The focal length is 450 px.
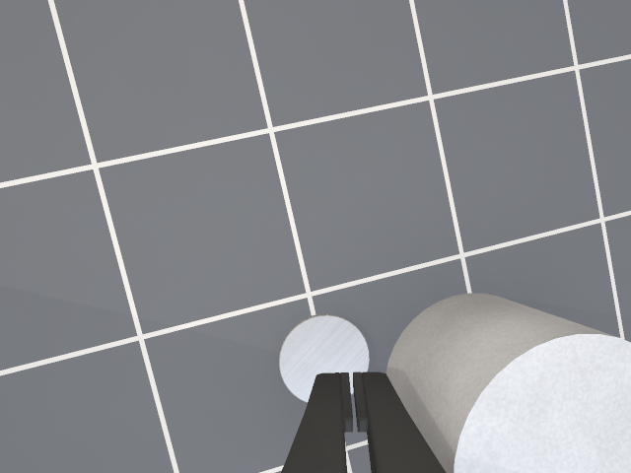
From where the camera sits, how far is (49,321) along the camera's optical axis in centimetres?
11.5

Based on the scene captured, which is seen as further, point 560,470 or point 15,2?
point 15,2

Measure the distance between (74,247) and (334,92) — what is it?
0.080 m

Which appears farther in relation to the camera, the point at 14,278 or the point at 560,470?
the point at 14,278

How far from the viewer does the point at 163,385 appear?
0.395 feet

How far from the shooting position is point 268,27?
0.391 ft

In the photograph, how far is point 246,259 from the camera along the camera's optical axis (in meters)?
0.122

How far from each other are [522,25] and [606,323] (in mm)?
93

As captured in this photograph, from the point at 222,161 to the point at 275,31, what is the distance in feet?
0.123

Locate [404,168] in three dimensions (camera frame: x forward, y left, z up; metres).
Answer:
(0.127, -0.025, 0.019)

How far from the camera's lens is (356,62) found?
4.84 inches

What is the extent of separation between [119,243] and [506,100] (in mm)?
114

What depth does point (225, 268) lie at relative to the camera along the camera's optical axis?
0.121 metres

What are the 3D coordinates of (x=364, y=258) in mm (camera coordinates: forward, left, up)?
(126, -14, -6)

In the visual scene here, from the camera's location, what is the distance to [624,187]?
13.7cm

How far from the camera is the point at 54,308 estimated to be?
11.5cm

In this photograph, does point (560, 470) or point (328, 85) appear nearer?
point (560, 470)
